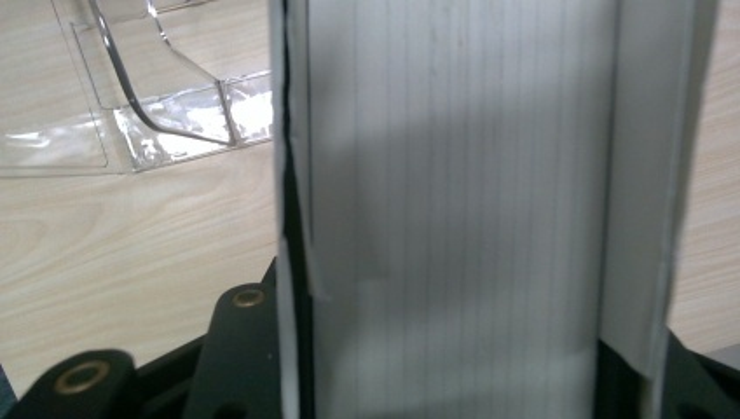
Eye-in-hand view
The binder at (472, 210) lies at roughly 5.9 centimeters from the camera.
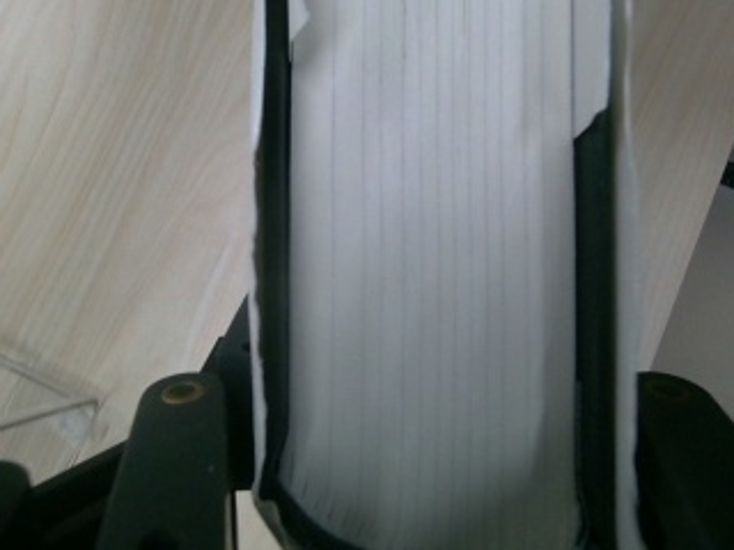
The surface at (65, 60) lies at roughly 27.4 centimeters from the camera.
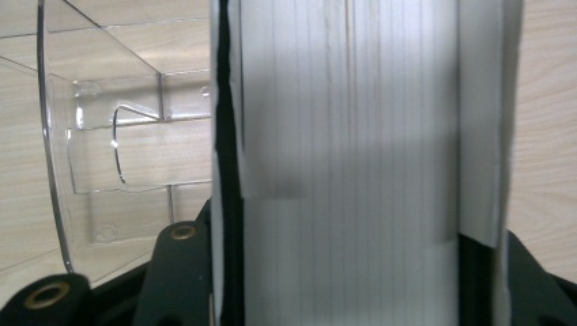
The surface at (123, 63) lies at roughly 25.1 centimeters from the camera.
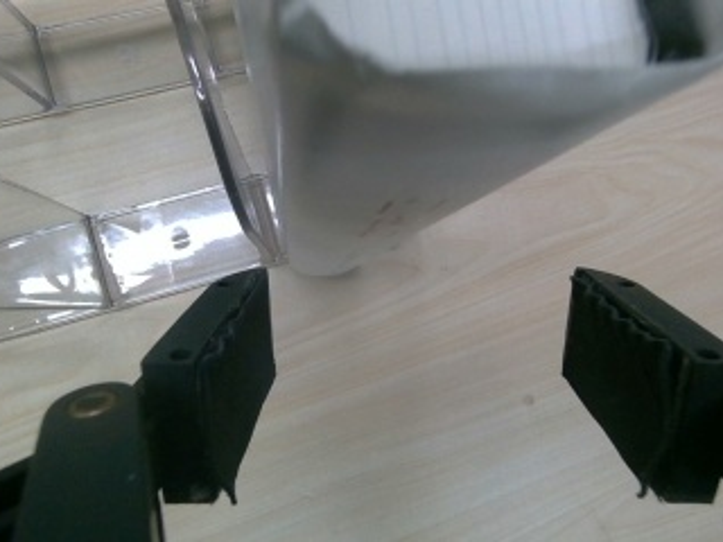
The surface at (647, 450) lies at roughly 7.5 centimeters from the camera.
